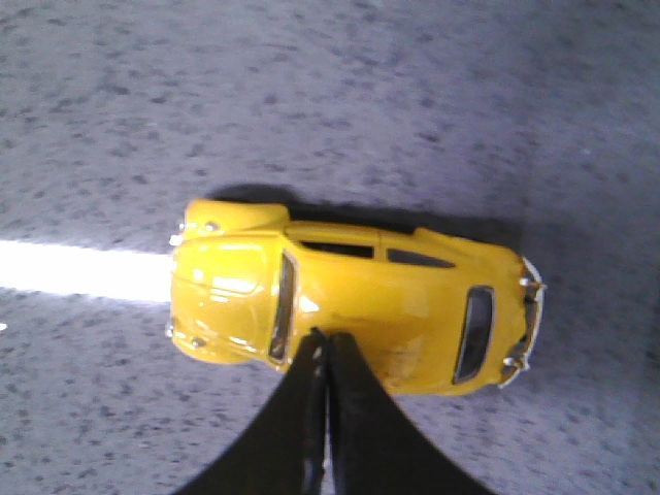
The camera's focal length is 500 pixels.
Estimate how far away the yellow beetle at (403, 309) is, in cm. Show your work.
Actual span ≈ 10.3 cm
Endpoints: (172, 271), (538, 331)
Apparent span = √((538 − 172)² + (331 − 271)²) = 371 px
Distance = focal length × actual span / apparent span = 500 × 10.3 / 371 = 13.9 cm
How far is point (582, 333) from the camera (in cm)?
16.6
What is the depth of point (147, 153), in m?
0.161
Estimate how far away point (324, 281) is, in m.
0.126
